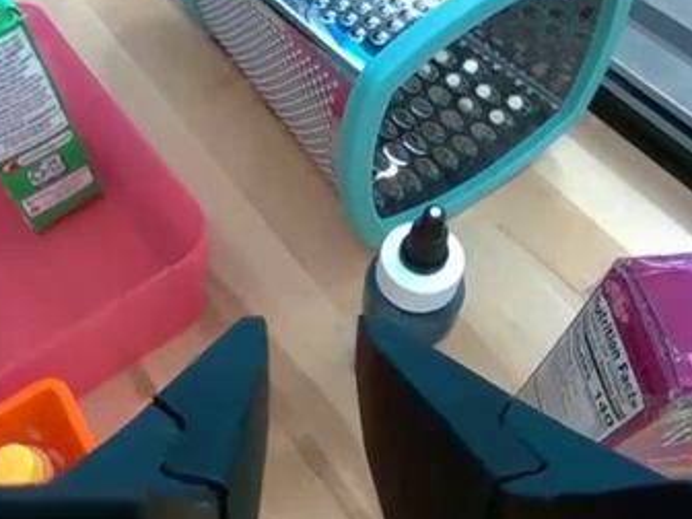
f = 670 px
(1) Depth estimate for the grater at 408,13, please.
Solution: 25.0 cm
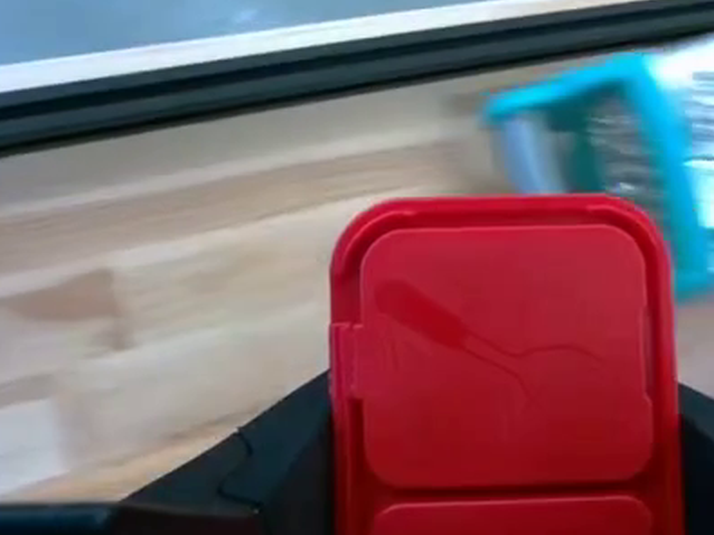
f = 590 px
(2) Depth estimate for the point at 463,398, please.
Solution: 7.3 cm
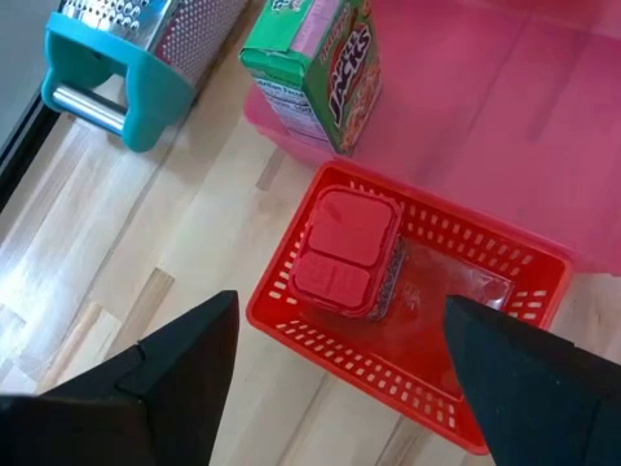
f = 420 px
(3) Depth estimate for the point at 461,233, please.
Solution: 24.9 cm
